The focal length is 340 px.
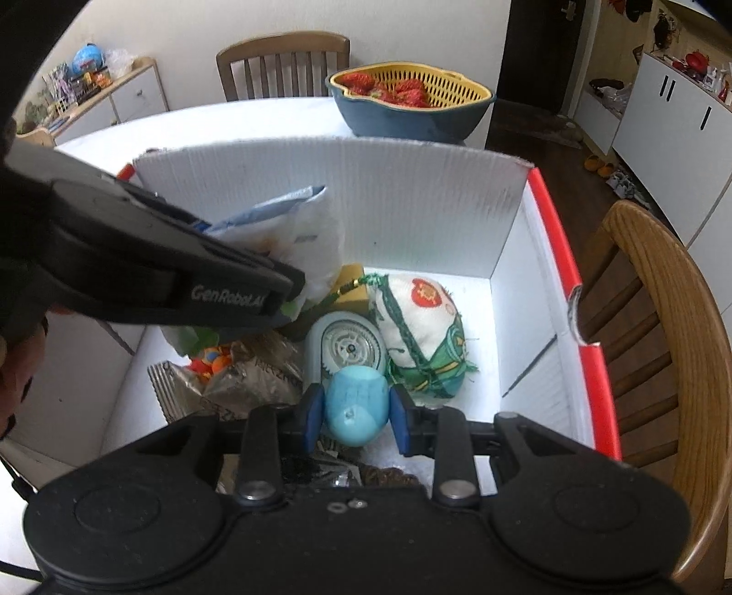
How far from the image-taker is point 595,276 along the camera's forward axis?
1.355ft

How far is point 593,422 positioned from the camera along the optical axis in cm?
9.8

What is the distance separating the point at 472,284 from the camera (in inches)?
10.15

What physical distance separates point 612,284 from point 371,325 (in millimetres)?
1504

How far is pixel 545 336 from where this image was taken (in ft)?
0.50

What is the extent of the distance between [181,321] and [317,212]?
0.296 ft

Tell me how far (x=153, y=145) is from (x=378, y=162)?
457 millimetres

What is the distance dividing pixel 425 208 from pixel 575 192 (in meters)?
1.97

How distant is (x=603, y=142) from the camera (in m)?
1.78

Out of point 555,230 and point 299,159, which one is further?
point 299,159

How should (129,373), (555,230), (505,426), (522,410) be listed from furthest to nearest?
(129,373)
(522,410)
(555,230)
(505,426)

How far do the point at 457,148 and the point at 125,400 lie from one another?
282 millimetres

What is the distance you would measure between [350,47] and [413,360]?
42.90 inches

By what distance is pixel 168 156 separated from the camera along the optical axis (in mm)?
194

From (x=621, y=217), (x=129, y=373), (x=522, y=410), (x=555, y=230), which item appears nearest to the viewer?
(x=555, y=230)

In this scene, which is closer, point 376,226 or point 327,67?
point 376,226

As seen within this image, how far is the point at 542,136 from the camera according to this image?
199.5 cm

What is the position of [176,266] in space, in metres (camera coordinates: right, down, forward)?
(-0.042, -0.011, 0.071)

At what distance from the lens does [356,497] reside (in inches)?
2.20

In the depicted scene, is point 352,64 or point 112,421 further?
point 352,64

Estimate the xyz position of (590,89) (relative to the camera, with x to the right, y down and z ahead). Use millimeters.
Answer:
(1847, -1773, 1794)

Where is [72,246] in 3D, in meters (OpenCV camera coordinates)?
(-0.057, -0.013, 0.050)

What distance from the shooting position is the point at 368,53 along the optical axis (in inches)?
36.46
